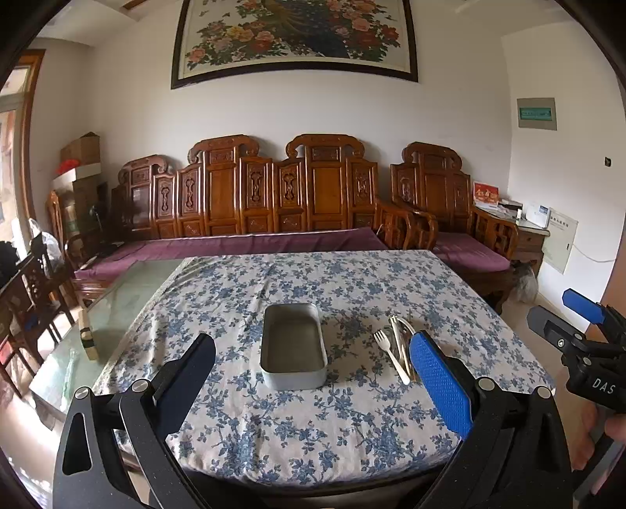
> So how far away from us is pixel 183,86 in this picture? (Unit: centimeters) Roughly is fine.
120 cm
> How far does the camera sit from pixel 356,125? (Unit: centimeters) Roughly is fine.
143 cm
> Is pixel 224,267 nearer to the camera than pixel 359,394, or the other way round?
pixel 359,394
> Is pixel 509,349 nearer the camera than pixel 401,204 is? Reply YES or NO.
YES
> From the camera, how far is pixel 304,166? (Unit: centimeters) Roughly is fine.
148 cm
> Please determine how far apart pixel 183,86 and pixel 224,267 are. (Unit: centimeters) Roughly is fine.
149 cm
